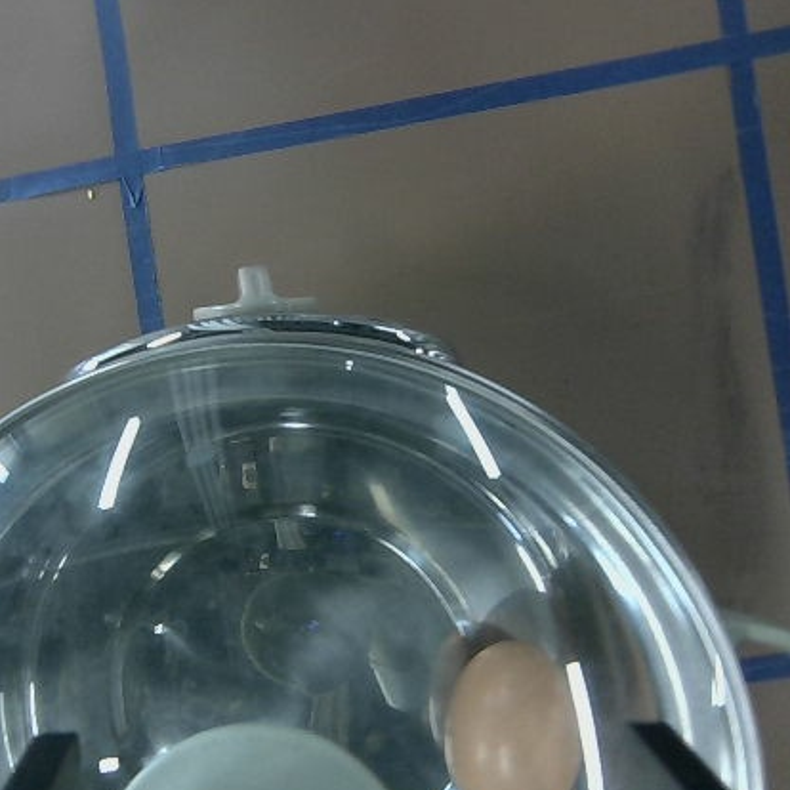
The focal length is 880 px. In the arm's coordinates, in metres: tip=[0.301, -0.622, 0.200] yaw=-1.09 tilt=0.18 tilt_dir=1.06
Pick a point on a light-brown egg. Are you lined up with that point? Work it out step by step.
Light-brown egg: pixel (512, 745)
Where the gripper would land: (356, 607)
Gap right in the picture ≈ 0.048 m
Gap up in the picture ≈ -0.038 m
Picture right, in the arm's axes = (cos(yaw), sin(yaw)) = (cos(-1.09), sin(-1.09)) = (0.462, -0.887)
Picture up, in the arm's axes = (-sin(yaw), cos(yaw)) = (0.887, 0.462)
Move = gap right × picture right + gap up × picture up = 0.048 × (0.462, -0.887) + (-0.038) × (0.887, 0.462) = (-0.012, -0.060) m
Target = tip + move = (0.301, -0.622) + (-0.012, -0.060) = (0.289, -0.682) m
Distance to move = √((-0.012)² + (-0.060)²) = 0.061 m
Lined up (within 0.02 m)? 0.061 ≥ 0.02, so no
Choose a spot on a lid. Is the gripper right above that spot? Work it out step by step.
Lid: pixel (296, 527)
Where the gripper would land: (356, 607)
Gap right in the picture ≈ -0.021 m
Gap up in the picture ≈ 0.030 m
Picture right, in the arm's axes = (cos(yaw), sin(yaw)) = (cos(-1.09), sin(-1.09)) = (0.462, -0.887)
Picture up, in the arm's axes = (-sin(yaw), cos(yaw)) = (0.887, 0.462)
Move = gap right × picture right + gap up × picture up = -0.021 × (0.462, -0.887) + 0.030 × (0.887, 0.462) = (0.017, 0.032) m
Target = tip + move = (0.301, -0.622) + (0.017, 0.032) = (0.318, -0.590) m
Distance to move = √(0.017² + 0.032²) = 0.036 m
Lined up (within 0.02 m)? 0.036 ≥ 0.02, so no
